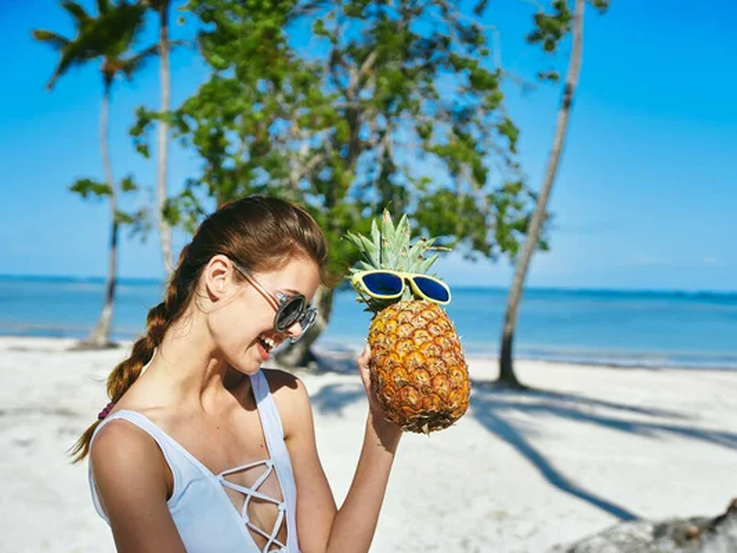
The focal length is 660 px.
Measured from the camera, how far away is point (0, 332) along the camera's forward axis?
83.3 ft

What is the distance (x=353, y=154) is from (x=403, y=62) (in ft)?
6.36

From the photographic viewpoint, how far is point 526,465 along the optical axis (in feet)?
24.3

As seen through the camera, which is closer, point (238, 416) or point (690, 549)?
point (238, 416)

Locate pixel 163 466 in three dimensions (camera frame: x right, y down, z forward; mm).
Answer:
(-545, 506, 1773)

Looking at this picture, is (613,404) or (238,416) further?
(613,404)

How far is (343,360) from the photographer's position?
18.3m

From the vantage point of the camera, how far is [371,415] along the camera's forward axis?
212 cm

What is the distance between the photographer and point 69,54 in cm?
1623

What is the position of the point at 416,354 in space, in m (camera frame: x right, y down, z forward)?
(0.16, 0.25, 2.16)

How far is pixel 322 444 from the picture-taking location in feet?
25.3

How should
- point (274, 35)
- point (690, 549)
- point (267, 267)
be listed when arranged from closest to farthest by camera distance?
point (267, 267) → point (690, 549) → point (274, 35)

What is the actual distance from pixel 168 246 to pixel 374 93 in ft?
19.0

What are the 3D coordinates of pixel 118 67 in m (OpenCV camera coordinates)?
(-6.51, -5.45, 17.34)

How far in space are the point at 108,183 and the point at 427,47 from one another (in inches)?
367

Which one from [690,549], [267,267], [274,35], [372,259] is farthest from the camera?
[274,35]

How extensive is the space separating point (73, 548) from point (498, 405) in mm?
6701

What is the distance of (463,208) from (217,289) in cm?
1051

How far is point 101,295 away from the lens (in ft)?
218

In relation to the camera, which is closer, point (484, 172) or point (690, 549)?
point (690, 549)

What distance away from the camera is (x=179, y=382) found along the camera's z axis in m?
2.07

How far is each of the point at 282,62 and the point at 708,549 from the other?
31.8ft

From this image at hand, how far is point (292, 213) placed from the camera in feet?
7.07
